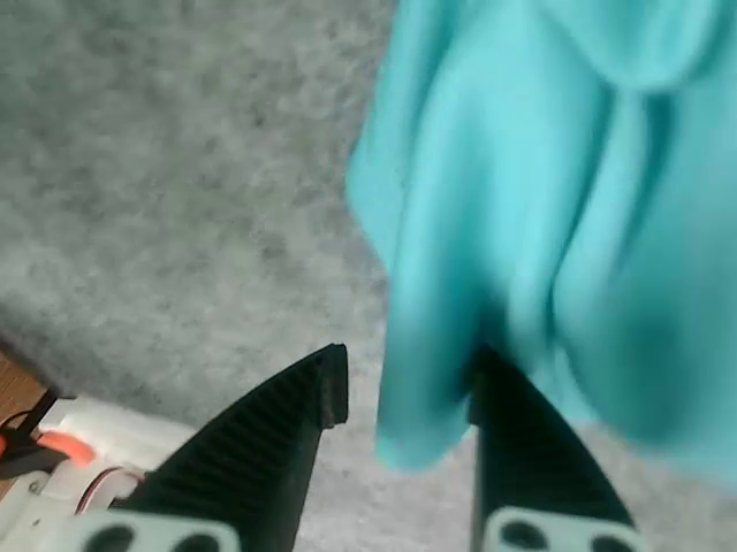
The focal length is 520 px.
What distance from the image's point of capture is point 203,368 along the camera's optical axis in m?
0.178

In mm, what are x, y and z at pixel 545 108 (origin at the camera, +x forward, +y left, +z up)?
(85, -27, 28)

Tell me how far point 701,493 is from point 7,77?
0.209 meters

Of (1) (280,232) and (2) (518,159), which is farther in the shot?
(1) (280,232)

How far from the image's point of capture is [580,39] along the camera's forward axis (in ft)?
0.255

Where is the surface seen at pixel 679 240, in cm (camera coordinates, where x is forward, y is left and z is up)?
(9.5, -5.5, 0.6)

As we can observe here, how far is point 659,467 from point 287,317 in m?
0.114

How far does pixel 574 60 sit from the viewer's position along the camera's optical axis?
3.15 inches

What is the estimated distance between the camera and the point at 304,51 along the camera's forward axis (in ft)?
0.300

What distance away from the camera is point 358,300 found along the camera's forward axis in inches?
5.21

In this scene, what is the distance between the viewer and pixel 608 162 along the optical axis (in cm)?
9.0

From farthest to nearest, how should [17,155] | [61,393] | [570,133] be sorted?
[61,393] > [17,155] > [570,133]

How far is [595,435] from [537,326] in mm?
53

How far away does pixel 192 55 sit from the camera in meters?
0.098

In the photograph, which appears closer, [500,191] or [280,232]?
[500,191]

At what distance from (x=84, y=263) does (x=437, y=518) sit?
16.3 centimetres

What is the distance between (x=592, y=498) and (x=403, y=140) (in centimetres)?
6.8

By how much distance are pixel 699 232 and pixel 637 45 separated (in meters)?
0.036

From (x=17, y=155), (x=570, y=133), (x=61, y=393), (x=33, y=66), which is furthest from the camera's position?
(x=61, y=393)

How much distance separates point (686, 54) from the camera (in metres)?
0.075

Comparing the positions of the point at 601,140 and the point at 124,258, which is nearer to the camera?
the point at 601,140

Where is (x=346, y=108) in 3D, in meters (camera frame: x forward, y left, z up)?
(0.097, 0.006, 0.031)

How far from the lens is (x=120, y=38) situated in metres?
0.099
